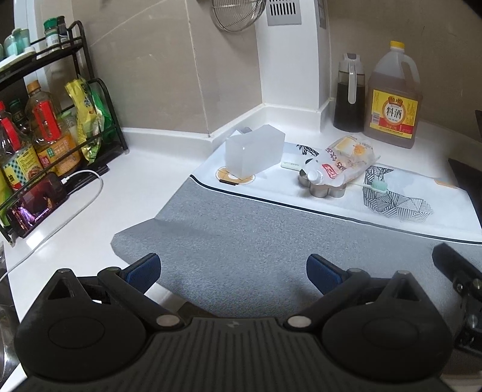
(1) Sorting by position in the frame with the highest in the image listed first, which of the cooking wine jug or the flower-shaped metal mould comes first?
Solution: the cooking wine jug
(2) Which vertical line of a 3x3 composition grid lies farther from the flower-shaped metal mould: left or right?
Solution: left
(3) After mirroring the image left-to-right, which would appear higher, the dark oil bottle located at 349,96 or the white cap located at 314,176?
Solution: the dark oil bottle
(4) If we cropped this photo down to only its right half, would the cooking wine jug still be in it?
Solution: yes
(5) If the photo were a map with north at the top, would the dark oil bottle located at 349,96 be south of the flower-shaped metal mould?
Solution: no
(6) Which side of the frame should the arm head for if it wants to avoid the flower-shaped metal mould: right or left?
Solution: left
